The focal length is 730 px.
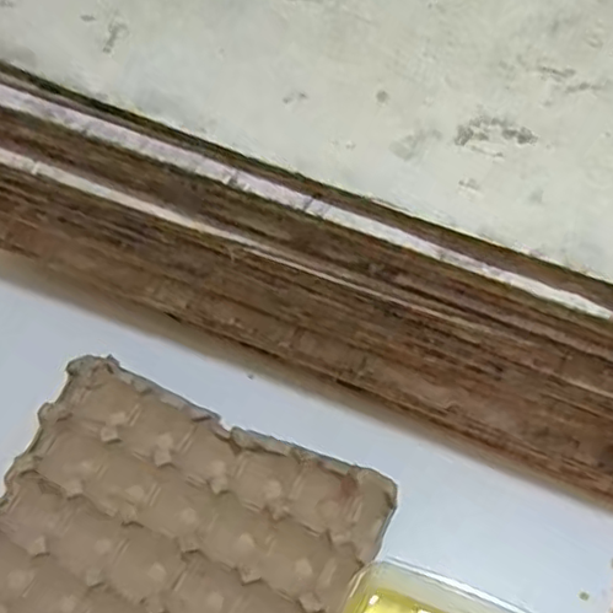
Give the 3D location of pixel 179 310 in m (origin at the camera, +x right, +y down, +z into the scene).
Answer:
(-0.109, 0.006, 0.639)

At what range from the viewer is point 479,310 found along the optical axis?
0.45 meters

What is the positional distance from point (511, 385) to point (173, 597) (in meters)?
0.29

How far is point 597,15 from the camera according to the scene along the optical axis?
50.0cm

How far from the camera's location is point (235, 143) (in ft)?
1.50

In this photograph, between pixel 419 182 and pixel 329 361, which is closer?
pixel 419 182

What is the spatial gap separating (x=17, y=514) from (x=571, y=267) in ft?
1.45

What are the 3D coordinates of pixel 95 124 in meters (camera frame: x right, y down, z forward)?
(-0.133, -0.111, 0.489)

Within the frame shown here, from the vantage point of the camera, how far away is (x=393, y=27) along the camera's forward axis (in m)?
0.51

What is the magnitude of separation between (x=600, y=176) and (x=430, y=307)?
120 mm

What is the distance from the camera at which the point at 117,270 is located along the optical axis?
0.64 metres

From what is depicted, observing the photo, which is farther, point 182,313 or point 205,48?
point 182,313

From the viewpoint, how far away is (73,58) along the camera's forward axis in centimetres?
50.3

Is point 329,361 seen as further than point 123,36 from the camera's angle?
Yes

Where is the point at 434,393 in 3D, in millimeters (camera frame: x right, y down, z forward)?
(100, 70, 561)

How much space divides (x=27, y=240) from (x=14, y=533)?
266 millimetres

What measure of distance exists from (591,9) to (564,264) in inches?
7.90

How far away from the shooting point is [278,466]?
1.828ft

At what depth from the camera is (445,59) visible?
48.8 centimetres

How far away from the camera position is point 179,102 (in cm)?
47.6

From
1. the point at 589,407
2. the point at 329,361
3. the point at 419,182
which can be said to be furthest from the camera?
the point at 329,361

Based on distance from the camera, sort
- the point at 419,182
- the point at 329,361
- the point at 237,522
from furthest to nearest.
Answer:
the point at 329,361 → the point at 237,522 → the point at 419,182

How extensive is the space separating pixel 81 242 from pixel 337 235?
0.903 ft
